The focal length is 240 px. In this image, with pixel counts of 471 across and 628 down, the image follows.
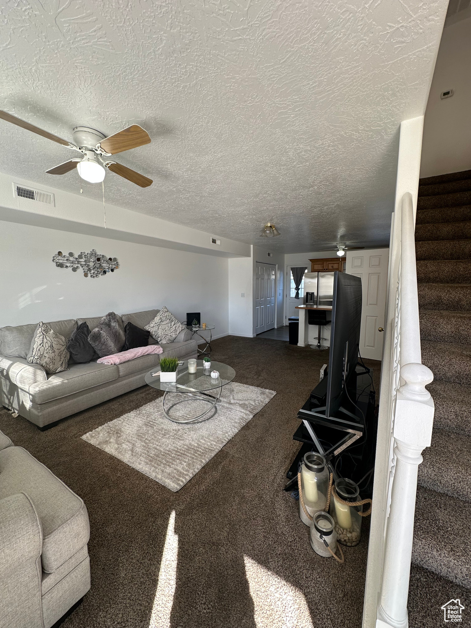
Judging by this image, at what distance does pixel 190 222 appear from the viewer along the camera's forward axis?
4051 millimetres

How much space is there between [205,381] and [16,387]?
6.44ft

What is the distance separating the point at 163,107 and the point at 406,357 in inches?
69.9

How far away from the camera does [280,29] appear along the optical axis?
0.96 meters

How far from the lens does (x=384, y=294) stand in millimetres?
4293

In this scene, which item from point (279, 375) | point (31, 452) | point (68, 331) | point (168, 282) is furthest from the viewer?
point (168, 282)

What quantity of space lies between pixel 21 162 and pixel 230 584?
130 inches

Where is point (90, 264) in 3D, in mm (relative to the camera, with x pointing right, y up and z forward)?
(-2189, 746, 3641)

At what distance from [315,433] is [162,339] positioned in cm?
300

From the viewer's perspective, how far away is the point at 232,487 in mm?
1704

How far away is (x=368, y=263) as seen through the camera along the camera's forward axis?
4.38 metres

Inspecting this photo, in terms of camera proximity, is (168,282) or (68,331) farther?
(168,282)

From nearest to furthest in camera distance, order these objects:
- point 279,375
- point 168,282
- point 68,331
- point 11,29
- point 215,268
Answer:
point 11,29 → point 68,331 → point 279,375 → point 168,282 → point 215,268

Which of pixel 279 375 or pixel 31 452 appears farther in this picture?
pixel 279 375

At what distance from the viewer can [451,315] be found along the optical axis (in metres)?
1.64

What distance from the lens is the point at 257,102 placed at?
135cm

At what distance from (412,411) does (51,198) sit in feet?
11.5

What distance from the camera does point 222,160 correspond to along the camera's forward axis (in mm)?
2021

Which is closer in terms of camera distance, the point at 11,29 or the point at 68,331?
the point at 11,29

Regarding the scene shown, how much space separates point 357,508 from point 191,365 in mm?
1928

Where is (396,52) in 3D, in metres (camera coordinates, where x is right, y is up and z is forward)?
(0.71, 1.15, 1.06)

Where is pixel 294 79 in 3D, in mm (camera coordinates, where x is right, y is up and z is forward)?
(292, 1170, 1197)

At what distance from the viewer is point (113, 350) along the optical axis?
10.6ft
